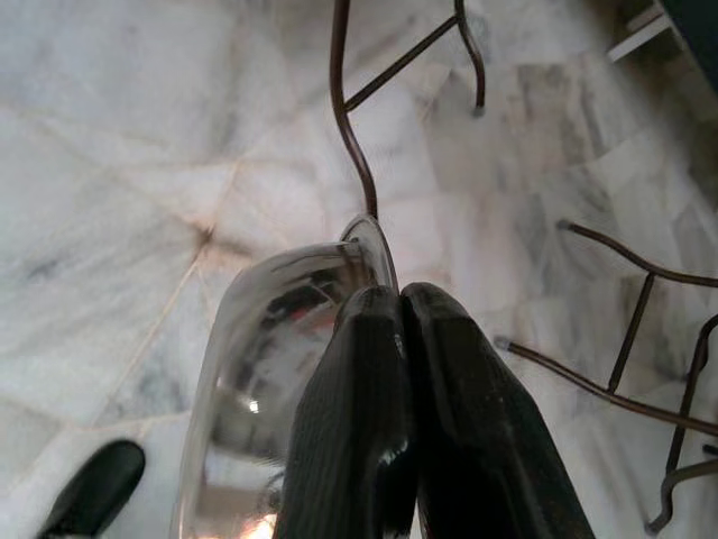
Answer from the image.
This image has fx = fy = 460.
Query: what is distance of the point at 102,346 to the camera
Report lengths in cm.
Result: 61.3 cm
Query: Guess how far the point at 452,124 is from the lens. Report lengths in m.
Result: 1.050 m
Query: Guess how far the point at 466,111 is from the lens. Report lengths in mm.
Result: 1084 mm
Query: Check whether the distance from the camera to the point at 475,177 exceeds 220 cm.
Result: no
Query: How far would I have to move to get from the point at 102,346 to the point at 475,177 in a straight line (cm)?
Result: 81.2 cm
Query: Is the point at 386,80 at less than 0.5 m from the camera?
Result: no
